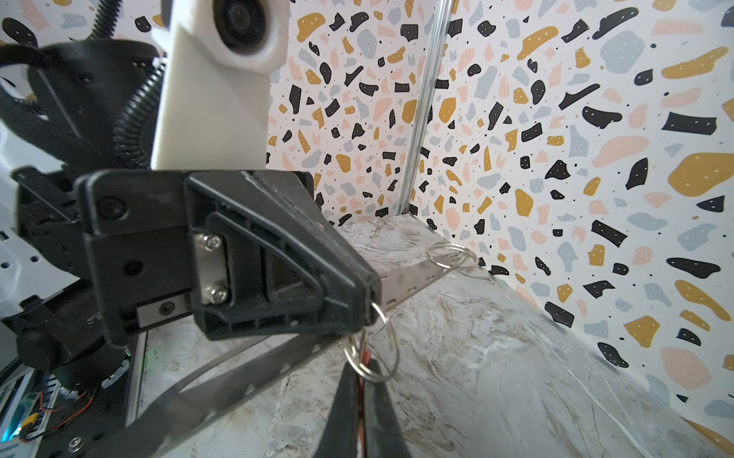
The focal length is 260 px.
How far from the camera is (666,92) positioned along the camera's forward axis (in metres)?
0.403

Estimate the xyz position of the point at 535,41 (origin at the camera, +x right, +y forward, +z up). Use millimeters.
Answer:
(367, 539, 366)

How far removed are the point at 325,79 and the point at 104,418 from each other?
0.692 metres

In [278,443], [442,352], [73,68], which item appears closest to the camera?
[73,68]

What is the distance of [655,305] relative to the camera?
0.445 m

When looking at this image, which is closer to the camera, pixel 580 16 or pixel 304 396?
pixel 304 396

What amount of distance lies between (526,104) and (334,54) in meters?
0.461

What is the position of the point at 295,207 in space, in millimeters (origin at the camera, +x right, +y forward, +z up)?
(-25, 98, 7)

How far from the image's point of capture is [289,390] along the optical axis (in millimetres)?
370

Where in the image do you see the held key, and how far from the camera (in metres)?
(362, 377), 0.082 metres

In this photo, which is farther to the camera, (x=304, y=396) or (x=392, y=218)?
(x=392, y=218)

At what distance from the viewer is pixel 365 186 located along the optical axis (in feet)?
2.771

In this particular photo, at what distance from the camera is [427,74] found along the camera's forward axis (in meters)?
0.755

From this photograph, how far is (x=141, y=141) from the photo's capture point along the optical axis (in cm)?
12.7

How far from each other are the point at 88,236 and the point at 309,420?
0.351m

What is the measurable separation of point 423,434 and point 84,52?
462 mm

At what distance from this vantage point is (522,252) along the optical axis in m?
0.623

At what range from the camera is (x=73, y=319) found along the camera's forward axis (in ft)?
0.901
